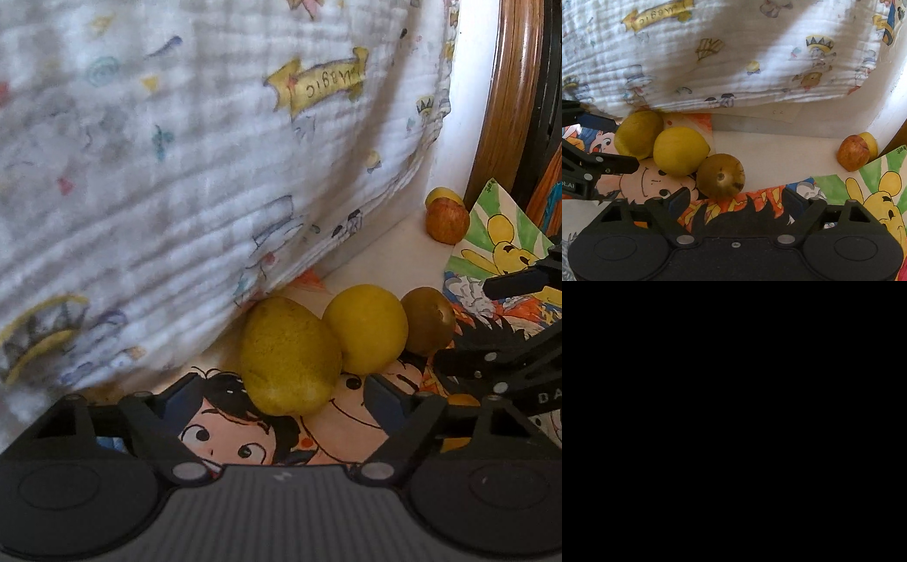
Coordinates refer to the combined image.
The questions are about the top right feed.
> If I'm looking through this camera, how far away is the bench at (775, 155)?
0.252 meters
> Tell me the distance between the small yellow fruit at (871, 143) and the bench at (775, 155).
0.209 meters
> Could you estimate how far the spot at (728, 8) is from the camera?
0.122 meters
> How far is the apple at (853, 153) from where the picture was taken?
0.241 meters
